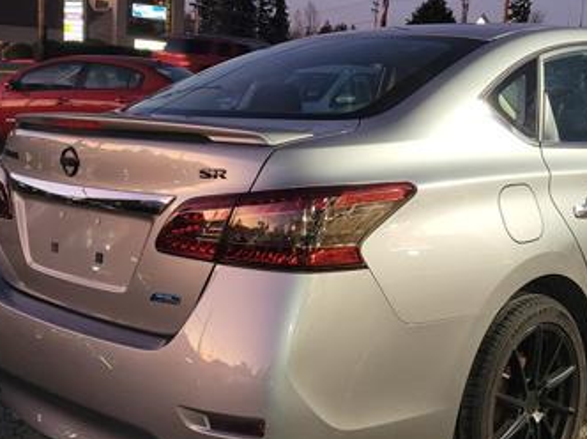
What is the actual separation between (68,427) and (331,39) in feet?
6.34

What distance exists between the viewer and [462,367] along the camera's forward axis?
2437 millimetres

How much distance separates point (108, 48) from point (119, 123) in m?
51.2

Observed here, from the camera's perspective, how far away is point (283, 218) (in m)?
2.19

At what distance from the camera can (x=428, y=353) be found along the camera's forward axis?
2352 millimetres

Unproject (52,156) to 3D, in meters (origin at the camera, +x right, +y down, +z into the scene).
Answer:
(-0.73, -0.19, 2.72)

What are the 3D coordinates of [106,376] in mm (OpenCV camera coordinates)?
(-491, 415, 2385)

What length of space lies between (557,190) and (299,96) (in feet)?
3.17

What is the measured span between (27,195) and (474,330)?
145cm

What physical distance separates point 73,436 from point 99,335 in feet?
1.01

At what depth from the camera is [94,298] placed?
8.27 ft

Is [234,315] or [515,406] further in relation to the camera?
[515,406]

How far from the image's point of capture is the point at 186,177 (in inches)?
91.7

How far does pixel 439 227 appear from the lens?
2366mm

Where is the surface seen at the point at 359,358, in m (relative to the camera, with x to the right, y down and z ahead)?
(0.17, 0.36, 2.23)

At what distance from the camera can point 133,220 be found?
2431 mm

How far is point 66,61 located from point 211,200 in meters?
10.7

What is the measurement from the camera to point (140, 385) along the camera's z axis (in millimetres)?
2314

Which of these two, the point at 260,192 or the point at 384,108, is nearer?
the point at 260,192

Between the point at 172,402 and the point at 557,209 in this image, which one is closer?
the point at 172,402

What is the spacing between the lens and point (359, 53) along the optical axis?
3287mm
